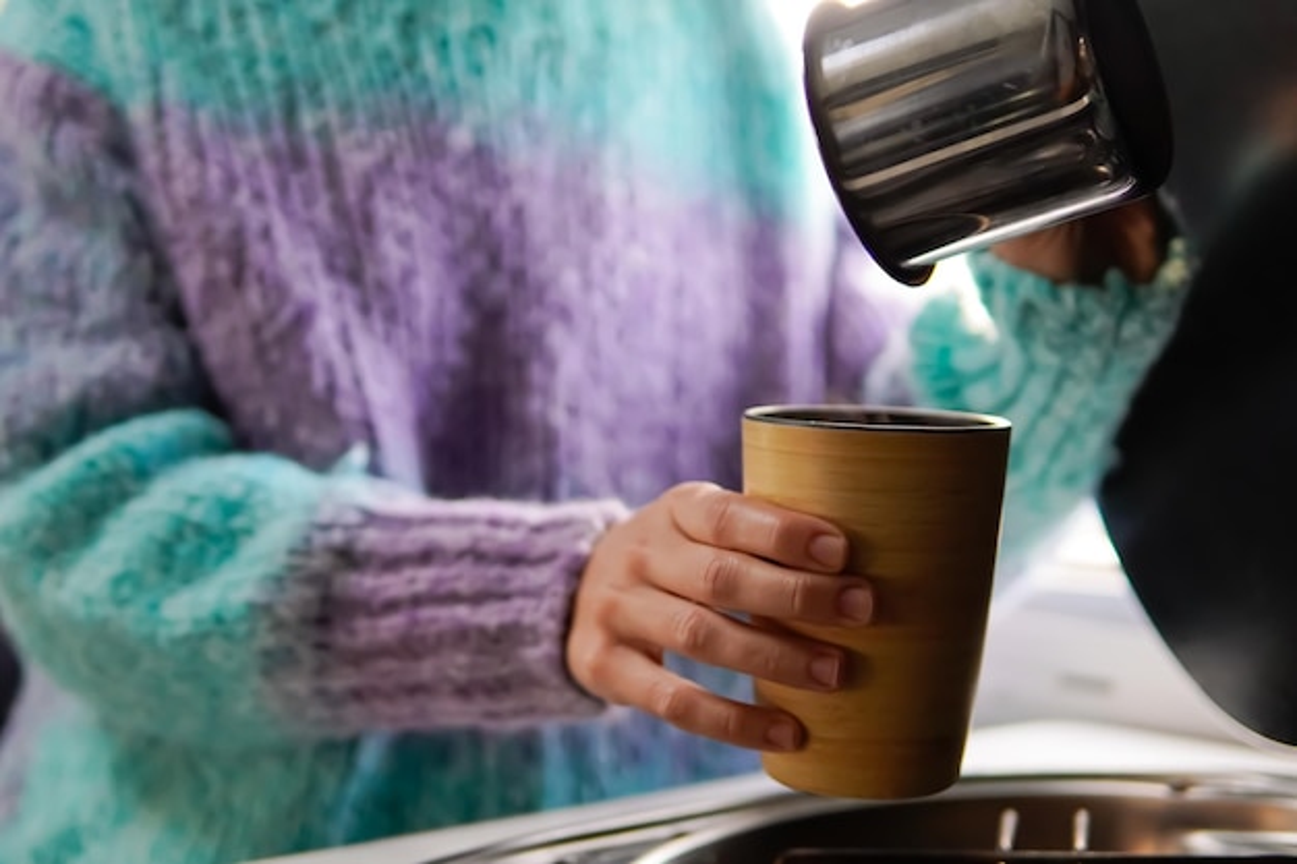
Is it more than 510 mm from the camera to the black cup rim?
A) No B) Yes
B)

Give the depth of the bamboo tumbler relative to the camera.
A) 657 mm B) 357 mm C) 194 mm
A)

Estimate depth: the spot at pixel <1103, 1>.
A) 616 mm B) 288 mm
A)

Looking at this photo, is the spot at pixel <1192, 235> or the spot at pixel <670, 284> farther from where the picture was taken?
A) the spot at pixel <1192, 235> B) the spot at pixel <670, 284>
B)

